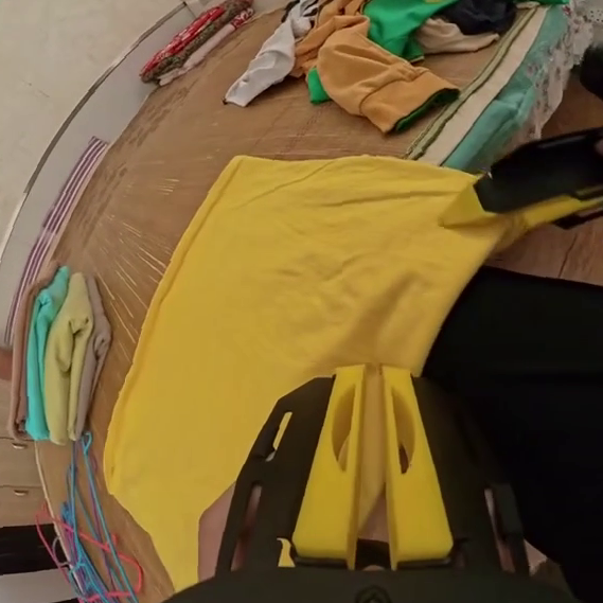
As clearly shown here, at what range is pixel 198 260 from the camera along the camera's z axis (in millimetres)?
341

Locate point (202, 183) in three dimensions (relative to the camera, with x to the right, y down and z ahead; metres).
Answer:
(-0.162, -0.189, 0.467)

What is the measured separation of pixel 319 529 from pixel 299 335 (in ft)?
0.533

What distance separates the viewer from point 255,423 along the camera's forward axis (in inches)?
8.72

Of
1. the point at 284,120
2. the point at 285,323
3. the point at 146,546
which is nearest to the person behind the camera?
the point at 285,323

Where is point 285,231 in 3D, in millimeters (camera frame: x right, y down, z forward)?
(-15, -60, 263)

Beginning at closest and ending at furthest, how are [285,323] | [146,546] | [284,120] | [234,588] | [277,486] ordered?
[234,588] < [277,486] < [285,323] < [146,546] < [284,120]

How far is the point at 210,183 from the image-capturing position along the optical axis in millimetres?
451

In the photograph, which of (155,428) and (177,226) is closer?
(155,428)

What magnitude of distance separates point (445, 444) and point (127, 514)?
47.2 cm

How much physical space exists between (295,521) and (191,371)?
0.834ft

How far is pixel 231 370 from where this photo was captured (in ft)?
0.830

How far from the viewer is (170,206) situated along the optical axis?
51.2 cm

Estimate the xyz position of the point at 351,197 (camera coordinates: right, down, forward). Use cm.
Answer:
(3.5, -8.2, 23.1)

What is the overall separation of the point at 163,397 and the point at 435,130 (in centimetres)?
38.2

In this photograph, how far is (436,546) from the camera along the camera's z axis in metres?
0.046

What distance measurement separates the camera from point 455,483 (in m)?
0.059

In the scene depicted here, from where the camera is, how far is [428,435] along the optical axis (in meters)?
0.076

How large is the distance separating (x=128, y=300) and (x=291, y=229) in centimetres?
36.4

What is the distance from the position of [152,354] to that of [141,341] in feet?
0.127

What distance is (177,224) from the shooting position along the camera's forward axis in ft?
1.517

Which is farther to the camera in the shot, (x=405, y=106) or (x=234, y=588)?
(x=405, y=106)

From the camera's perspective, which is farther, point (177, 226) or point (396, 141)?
point (177, 226)
